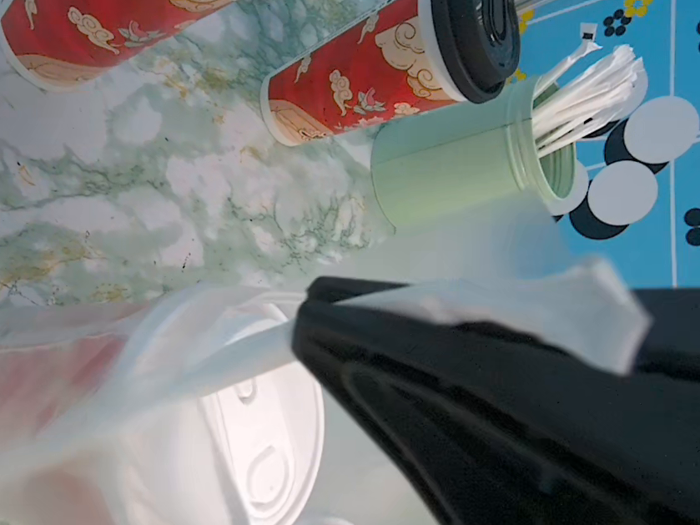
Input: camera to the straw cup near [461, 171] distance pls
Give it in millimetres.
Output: 530
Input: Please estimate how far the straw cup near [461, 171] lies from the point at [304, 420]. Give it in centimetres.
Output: 37.7
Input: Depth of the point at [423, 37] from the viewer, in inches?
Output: 14.4
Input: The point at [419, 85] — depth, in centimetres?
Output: 38.4
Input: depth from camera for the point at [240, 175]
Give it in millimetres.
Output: 437
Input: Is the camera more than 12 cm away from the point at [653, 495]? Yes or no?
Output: no
